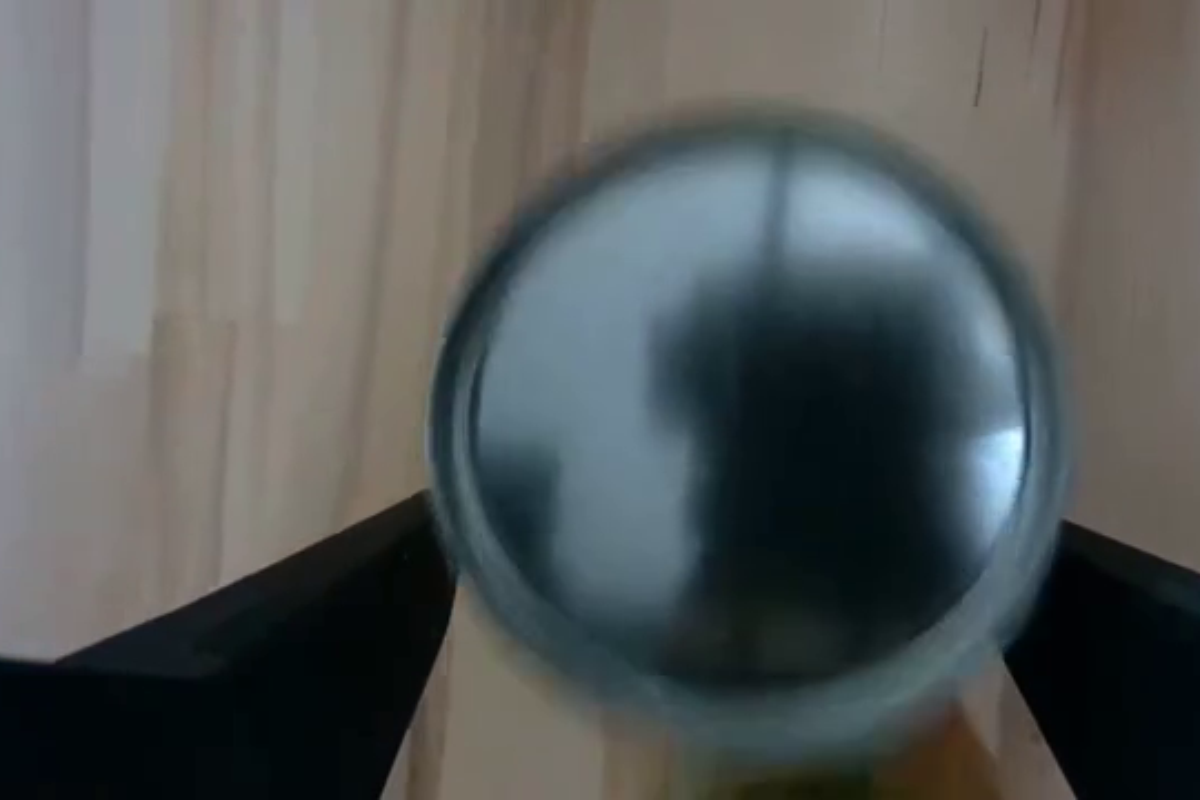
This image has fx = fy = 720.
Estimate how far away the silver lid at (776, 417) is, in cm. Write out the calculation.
Real size ~ 6.4 cm
Edge pixels: (505, 628), (996, 246)
Apparent size = sqrt((996 - 505)**2 + (628 - 246)**2) = 622 px
Distance from the camera = focal length * real size / apparent size = 720 * 6.4 / 622 = 7.4 cm
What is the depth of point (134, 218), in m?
0.19
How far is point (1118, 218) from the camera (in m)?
0.15
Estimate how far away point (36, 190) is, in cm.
19.6
